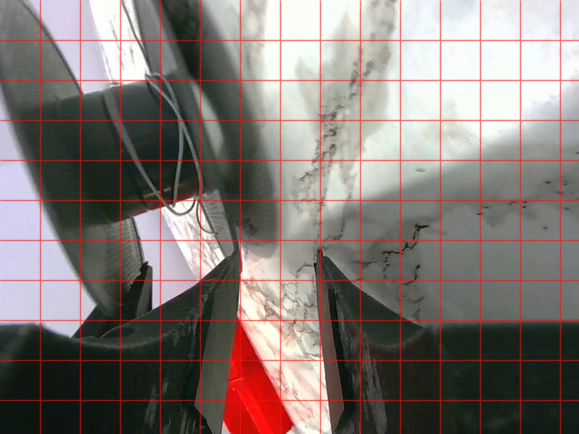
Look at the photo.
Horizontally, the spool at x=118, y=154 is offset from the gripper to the left.
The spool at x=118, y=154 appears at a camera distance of 7.6 in.
